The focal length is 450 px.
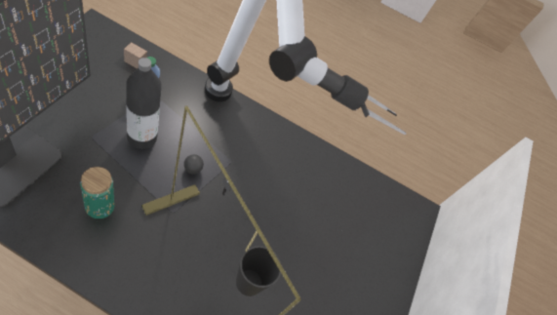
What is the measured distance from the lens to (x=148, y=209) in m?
1.17

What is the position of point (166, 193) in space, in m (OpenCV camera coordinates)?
(-0.313, 0.100, 1.217)

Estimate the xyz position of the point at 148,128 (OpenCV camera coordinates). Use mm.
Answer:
(-357, -80, 1197)

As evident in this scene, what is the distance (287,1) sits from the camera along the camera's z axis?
92.4 centimetres

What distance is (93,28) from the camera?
1.47m

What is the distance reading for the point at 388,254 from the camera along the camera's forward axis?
51.68 inches

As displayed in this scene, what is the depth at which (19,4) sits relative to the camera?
85.8cm

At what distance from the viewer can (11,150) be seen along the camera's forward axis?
3.653 feet

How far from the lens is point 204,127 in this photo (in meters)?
1.38

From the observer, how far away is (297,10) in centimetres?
92.5

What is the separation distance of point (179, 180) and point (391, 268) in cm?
64.9

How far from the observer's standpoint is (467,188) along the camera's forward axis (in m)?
1.34

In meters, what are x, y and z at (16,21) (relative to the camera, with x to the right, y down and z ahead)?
(-0.539, -0.278, 0.874)
